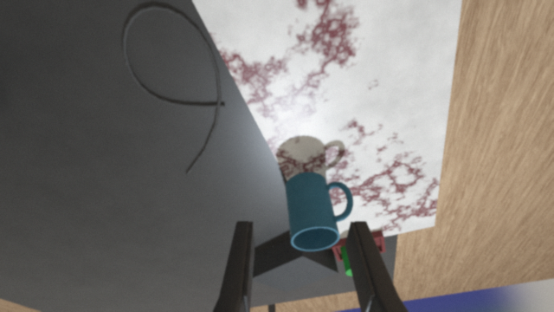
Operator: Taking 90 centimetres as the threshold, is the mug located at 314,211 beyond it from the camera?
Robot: No
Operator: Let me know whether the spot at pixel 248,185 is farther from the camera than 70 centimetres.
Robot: No
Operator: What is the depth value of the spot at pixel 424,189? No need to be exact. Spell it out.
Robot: Fifty-one centimetres
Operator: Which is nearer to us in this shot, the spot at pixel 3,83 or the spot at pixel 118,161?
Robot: The spot at pixel 3,83
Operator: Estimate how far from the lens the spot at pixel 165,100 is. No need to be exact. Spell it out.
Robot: Thirty-four centimetres
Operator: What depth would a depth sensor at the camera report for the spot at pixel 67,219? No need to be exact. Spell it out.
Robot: Fifty centimetres
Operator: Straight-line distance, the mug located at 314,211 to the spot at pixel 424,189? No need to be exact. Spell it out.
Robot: Twenty-four centimetres
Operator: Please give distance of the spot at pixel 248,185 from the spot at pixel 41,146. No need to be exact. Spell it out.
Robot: Twenty-nine centimetres
